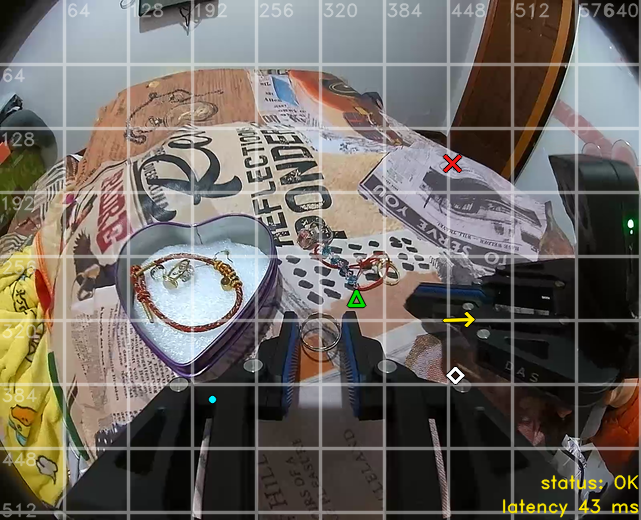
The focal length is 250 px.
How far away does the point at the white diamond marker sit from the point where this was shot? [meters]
About 0.14 metres

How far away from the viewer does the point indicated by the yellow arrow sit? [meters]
About 0.11 metres

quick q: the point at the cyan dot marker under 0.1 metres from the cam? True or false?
True

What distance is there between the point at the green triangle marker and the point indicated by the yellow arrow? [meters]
About 0.08 metres

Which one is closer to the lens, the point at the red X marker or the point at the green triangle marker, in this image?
The point at the green triangle marker

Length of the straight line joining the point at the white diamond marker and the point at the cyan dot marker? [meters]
About 0.15 metres

